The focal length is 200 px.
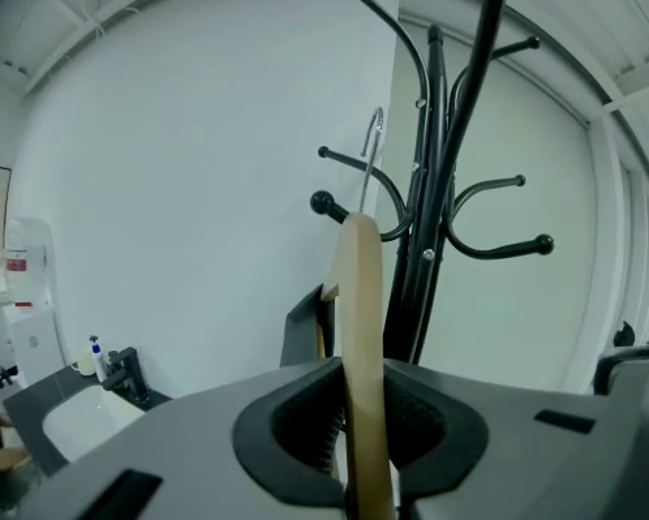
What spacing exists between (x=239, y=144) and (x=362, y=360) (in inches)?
23.26

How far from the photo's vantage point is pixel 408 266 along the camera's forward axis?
0.20 m

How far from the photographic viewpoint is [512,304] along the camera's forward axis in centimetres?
56.2

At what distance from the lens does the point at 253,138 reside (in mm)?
480

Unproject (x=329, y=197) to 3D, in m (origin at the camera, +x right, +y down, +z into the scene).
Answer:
(0.003, -0.056, 0.173)

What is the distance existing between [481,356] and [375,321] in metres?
0.89

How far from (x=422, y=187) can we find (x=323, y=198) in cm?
11.4

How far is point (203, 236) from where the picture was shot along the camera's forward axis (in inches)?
18.92

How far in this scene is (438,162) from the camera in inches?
7.20

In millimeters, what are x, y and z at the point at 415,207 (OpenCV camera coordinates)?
(99, -59, 201)

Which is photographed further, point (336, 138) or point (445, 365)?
point (445, 365)

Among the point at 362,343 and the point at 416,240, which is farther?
the point at 416,240

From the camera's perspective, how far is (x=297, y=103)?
1.546 feet

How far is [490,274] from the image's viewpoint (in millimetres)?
594

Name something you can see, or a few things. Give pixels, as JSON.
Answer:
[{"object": "metal hook", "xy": [374, 151]}]

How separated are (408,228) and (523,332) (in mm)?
876

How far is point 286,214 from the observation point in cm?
49.0

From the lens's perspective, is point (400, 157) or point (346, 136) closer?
point (346, 136)
